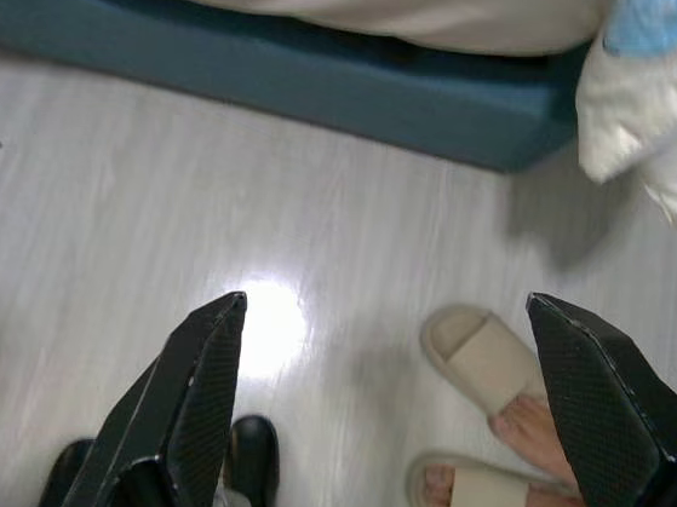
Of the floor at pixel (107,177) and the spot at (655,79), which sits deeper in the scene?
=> the floor at pixel (107,177)
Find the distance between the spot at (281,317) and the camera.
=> 27.8 inches
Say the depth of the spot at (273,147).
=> 30.3 inches
